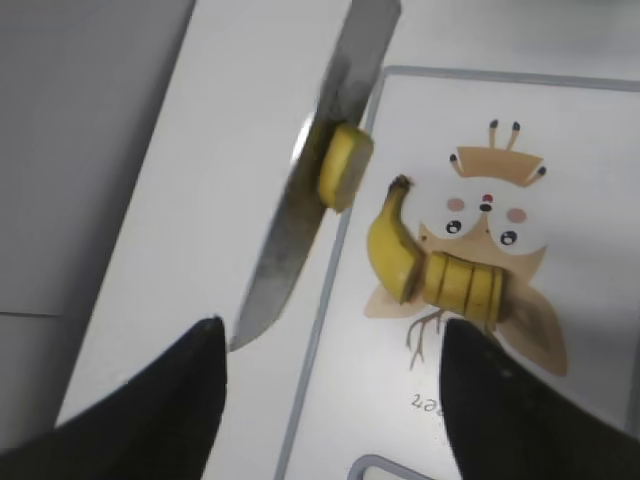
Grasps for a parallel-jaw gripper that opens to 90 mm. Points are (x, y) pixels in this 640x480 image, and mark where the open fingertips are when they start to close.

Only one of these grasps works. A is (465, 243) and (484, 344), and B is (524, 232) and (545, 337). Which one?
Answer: A

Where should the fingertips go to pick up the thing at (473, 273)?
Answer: [[455, 330], [477, 251]]

